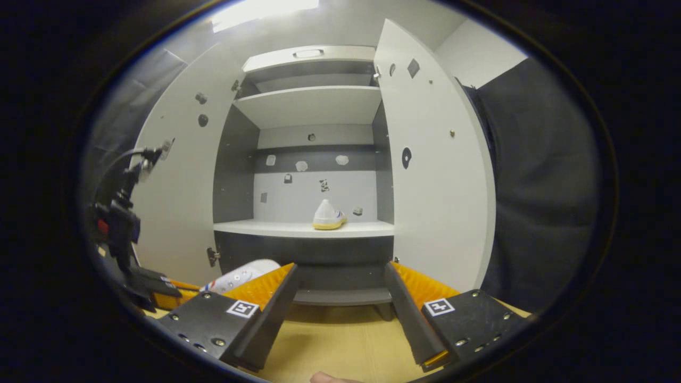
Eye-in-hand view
Guess how far the surface at <381, 133> is from the lens.
=> 20.0 inches
From the camera, how far is the surface at <231, 301>?
=> 2.4 inches
How far is the surface at <309, 77> from where the picture was taken?
=> 20.2 inches
Is the surface at <476, 130> or the surface at <254, 247> the nearer one?
=> the surface at <476, 130>
